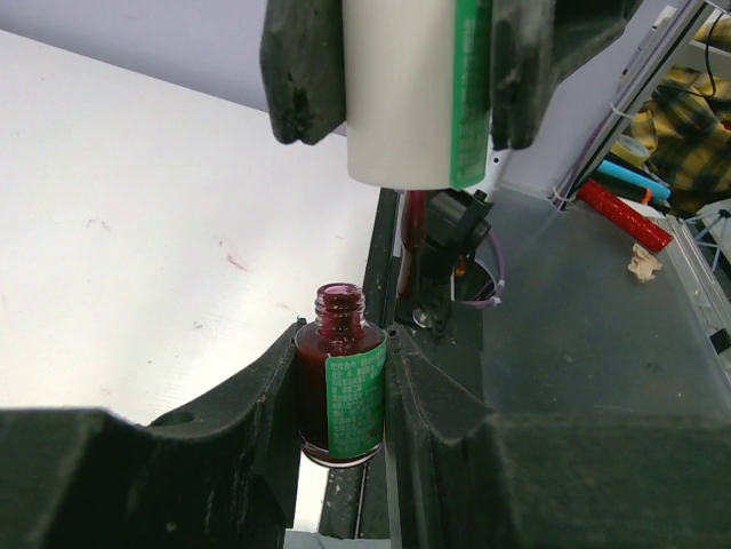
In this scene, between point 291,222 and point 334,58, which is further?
point 291,222

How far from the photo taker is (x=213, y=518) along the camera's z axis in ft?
0.202

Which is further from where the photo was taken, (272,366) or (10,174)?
(10,174)

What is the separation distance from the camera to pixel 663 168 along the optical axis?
114.5cm

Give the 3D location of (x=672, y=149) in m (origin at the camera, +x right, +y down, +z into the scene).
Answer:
(0.766, -0.329, 1.115)

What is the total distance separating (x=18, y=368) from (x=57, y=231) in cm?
17.2

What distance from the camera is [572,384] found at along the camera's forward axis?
0.547 meters

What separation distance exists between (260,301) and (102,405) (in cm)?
18.3

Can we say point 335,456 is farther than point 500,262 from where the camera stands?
No

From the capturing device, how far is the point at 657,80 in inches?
25.46

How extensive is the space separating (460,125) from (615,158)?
1041mm

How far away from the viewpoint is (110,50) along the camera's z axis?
0.734m

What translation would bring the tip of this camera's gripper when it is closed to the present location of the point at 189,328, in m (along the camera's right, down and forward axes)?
(-0.178, 0.031, 0.310)

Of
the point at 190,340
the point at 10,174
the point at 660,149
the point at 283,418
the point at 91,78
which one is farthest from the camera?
the point at 660,149

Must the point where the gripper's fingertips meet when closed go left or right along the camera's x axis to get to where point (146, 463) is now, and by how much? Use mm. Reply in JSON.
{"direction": "left", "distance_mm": 16}

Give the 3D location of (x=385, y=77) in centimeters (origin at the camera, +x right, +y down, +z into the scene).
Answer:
(0.3, -3.2, 7.1)

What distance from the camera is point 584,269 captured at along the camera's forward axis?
27.99 inches

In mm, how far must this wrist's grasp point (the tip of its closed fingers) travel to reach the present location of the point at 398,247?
483

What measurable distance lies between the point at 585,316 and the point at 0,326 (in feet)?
2.262

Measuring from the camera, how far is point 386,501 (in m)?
0.402

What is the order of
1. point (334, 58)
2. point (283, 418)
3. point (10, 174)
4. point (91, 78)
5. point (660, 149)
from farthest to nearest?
point (660, 149), point (91, 78), point (10, 174), point (283, 418), point (334, 58)

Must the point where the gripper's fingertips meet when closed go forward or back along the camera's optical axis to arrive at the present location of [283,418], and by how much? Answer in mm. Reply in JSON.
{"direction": "back", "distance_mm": 48}

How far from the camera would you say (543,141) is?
75.7 centimetres

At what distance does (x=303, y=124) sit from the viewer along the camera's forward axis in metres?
0.063

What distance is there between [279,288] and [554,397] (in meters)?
0.349

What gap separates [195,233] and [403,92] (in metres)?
0.519

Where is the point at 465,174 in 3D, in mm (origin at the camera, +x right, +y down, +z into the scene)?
(16, -18, 74)
